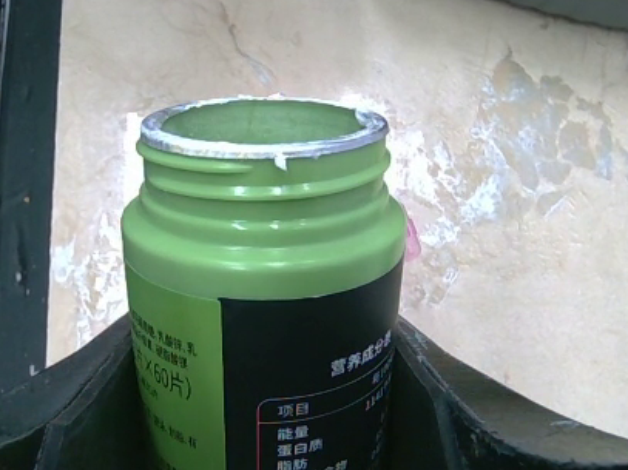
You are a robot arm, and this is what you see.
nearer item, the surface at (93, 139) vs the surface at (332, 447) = surface at (332, 447)
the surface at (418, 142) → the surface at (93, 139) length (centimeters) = 18.5
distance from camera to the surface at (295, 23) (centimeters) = 36.8
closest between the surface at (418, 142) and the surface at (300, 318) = surface at (300, 318)
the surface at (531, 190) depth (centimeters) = 34.4
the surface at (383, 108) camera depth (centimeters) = 35.4
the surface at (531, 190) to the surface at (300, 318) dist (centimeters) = 28.7
